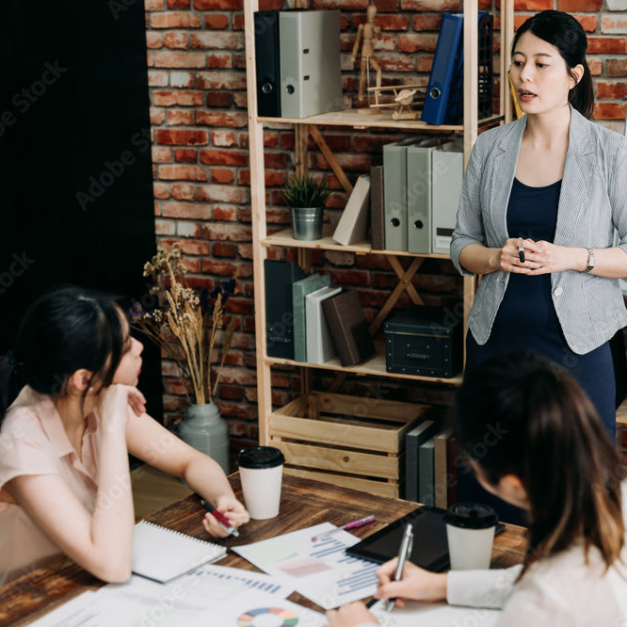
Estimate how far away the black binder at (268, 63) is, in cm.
302.7
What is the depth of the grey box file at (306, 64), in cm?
303.9
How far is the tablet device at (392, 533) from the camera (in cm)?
151.2
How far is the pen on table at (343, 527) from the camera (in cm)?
159.2
